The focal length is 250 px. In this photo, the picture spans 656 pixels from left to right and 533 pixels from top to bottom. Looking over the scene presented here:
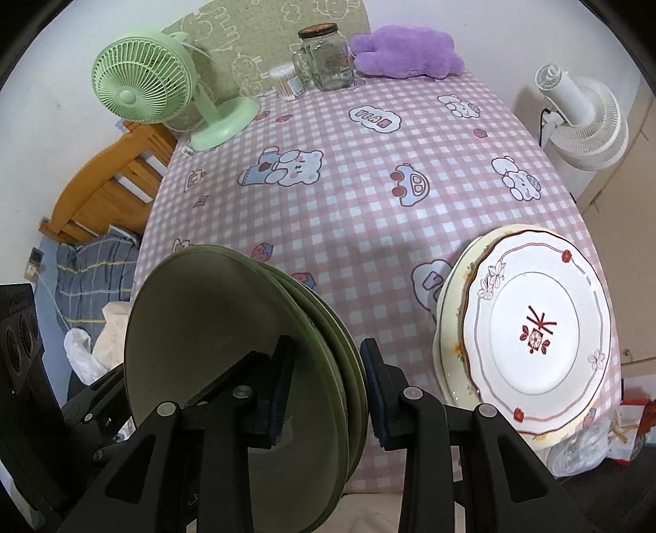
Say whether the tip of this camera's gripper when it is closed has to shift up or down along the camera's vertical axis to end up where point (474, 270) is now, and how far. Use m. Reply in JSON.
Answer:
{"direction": "up", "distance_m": 0.045}

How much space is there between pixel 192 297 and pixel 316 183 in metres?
0.244

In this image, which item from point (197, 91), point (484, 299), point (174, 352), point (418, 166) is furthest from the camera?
point (197, 91)

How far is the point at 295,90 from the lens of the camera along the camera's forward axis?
38.9cm

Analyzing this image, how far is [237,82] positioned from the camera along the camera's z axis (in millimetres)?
424

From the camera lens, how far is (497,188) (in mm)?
246

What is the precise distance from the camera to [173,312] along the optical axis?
11.6cm

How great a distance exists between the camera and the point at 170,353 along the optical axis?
0.121m

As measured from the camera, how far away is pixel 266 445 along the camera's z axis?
6.3 cm

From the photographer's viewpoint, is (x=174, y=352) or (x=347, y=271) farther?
(x=347, y=271)

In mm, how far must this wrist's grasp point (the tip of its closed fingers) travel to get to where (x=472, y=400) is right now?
121

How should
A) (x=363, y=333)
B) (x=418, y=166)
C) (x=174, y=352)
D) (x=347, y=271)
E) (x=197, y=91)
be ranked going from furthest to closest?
(x=197, y=91)
(x=418, y=166)
(x=347, y=271)
(x=363, y=333)
(x=174, y=352)

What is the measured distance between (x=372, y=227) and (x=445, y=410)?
223mm

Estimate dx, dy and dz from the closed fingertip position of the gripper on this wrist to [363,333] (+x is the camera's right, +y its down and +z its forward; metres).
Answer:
(0.034, 0.013, 0.105)

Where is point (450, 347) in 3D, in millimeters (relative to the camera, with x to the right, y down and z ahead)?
(95, 51, 172)

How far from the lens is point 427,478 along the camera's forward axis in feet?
0.142

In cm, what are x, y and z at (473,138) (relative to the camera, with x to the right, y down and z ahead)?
(21.5, -20.8, 27.9)

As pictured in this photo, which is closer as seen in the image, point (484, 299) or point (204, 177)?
point (484, 299)

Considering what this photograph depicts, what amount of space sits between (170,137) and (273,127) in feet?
1.225

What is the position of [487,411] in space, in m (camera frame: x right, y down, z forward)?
(0.054, 0.043, 0.063)

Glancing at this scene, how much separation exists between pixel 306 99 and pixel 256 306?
1.500ft

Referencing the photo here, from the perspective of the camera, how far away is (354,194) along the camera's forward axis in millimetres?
290

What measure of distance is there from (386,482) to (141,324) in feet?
0.785

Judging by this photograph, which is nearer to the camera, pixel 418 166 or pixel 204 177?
pixel 418 166

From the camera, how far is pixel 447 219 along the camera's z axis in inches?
9.85

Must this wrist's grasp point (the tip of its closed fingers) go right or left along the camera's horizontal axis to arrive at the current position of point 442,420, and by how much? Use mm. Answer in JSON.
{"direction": "right", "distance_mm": 34}

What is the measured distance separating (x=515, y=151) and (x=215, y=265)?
0.404 m
